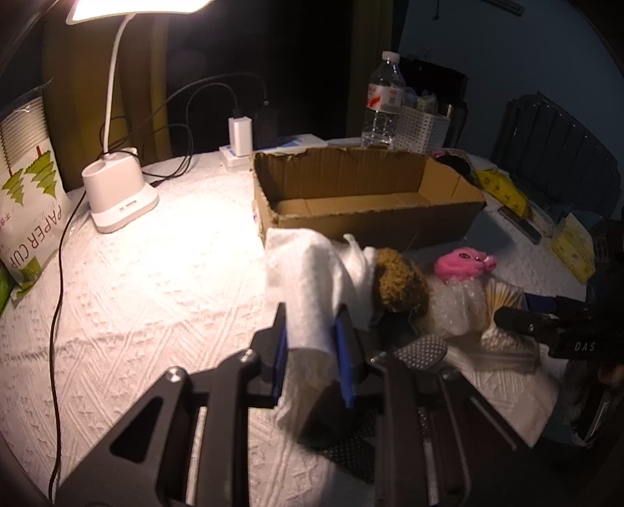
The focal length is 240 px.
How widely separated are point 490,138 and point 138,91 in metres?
2.351

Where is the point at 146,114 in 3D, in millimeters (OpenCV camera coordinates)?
(-351, -296, 360)

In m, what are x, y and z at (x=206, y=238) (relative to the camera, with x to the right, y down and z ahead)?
(-0.109, -0.015, 0.235)

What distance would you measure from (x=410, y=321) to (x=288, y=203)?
0.619 feet

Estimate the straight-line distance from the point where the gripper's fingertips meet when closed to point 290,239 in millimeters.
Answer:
43

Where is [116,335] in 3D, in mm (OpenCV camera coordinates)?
(-159, 69, 139)

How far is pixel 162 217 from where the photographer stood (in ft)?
0.835

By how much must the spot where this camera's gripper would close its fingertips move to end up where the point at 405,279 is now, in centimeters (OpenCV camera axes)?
(6.8, -1.6, 2.8)

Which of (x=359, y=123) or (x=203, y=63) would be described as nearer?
(x=203, y=63)

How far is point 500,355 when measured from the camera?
15.7 cm

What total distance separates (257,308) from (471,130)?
2.284 meters

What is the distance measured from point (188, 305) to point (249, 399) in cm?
13.9

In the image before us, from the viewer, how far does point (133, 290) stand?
17.3 centimetres

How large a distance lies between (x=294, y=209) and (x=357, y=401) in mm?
234

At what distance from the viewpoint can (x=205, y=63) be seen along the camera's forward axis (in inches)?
20.13

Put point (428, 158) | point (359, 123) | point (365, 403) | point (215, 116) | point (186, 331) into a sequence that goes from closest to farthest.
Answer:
point (365, 403), point (186, 331), point (428, 158), point (215, 116), point (359, 123)

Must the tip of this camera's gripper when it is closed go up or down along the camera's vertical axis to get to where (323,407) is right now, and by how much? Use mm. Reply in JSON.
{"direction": "down", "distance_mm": 55}

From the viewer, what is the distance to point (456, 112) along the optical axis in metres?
0.444

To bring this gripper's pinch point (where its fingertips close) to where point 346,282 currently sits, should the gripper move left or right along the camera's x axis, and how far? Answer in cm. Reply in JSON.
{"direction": "right", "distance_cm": 2.0}

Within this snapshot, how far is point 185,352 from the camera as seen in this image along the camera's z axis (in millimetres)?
146

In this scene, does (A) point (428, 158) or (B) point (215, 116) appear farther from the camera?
(B) point (215, 116)

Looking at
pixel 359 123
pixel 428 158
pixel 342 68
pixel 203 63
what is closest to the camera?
pixel 428 158

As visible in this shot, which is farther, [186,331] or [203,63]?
[203,63]

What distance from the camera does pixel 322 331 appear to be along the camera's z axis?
0.099 metres

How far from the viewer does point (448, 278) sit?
19.2 cm

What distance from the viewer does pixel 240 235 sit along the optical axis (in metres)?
0.243

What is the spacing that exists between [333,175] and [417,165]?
0.458 feet
